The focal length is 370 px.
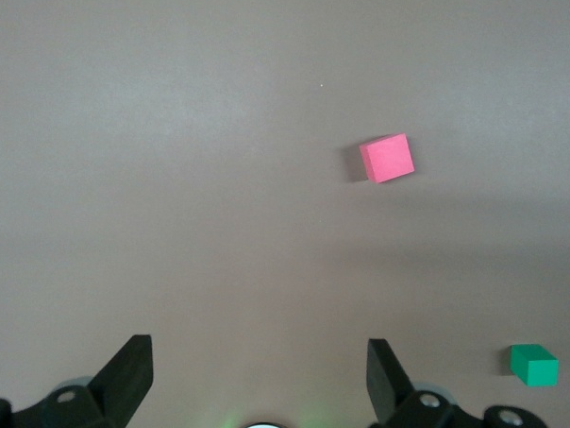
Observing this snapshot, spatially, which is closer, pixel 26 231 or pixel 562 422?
pixel 26 231

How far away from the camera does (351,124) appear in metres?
0.597

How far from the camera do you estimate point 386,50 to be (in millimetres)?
574

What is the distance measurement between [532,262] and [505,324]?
12.3 centimetres

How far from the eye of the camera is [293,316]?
662mm

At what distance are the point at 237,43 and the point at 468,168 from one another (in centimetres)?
42.6

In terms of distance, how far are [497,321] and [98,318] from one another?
0.733m

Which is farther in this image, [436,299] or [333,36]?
[436,299]

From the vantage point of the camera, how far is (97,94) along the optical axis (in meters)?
0.598

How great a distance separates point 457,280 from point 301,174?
0.332 metres

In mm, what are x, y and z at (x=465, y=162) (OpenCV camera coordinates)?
(298, -84, 604)

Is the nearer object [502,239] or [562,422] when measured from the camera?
[502,239]

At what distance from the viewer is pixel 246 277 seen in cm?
65.0

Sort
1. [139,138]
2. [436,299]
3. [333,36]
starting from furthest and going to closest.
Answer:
[436,299] → [139,138] → [333,36]

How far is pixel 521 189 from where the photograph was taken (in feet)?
2.001

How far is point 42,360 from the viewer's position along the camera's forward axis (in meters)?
0.692

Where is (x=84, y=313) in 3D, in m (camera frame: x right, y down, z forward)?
(-0.374, 0.185, 0.672)

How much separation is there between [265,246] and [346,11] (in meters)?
0.396

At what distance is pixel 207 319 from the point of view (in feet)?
2.189

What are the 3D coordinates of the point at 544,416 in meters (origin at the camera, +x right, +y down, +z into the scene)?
(0.495, 0.384, 0.687)

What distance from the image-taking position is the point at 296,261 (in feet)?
2.108

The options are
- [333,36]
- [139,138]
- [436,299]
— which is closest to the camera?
[333,36]

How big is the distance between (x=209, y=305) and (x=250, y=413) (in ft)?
0.775
